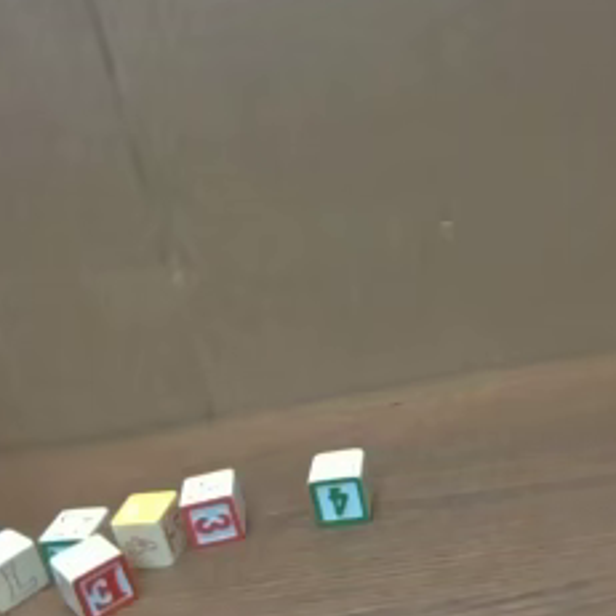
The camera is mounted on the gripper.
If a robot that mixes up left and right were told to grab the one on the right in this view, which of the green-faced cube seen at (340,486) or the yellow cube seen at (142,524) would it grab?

the yellow cube

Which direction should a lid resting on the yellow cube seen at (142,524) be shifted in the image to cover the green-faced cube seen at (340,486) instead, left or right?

right

